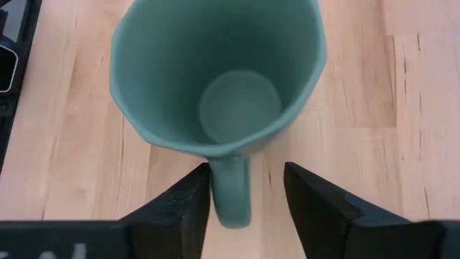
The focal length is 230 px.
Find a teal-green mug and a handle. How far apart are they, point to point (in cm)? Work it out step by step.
Teal-green mug: pixel (219, 60), depth ≈ 16.5 cm
Handle: pixel (231, 177), depth ≈ 9.5 cm
Offset across the image ≈ 7.0 cm
Depth offset = 16.5 - 9.5 = 7.0 cm
Distance = sqrt(offset across the image^2 + depth offset^2) = sqrt(7.0^2 + 7.0^2) = 9.9 cm
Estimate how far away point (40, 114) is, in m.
0.216
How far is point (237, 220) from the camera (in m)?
0.103
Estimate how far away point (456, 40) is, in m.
0.166
